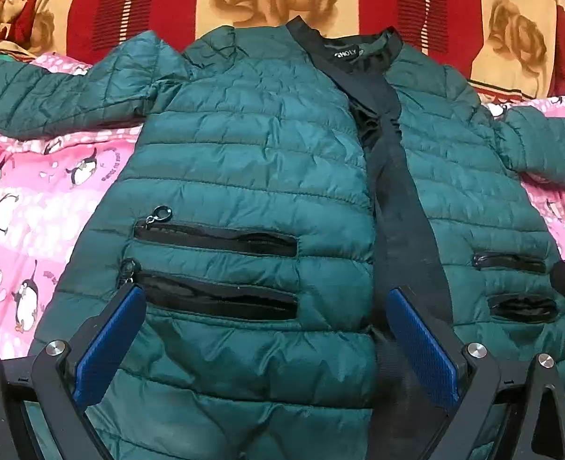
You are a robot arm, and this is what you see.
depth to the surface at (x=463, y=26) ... 34.6 centimeters
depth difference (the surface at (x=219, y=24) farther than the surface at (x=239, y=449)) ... 24.0 centimeters
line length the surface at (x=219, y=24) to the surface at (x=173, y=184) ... 32.0 centimeters
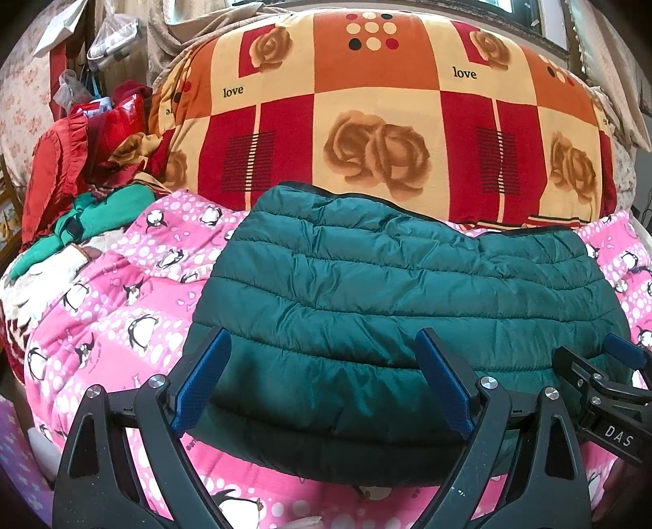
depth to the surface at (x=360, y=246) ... 19.0 centimeters
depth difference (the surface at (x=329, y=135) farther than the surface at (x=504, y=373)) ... 32.0 centimeters
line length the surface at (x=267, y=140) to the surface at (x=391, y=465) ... 53.9 centimeters
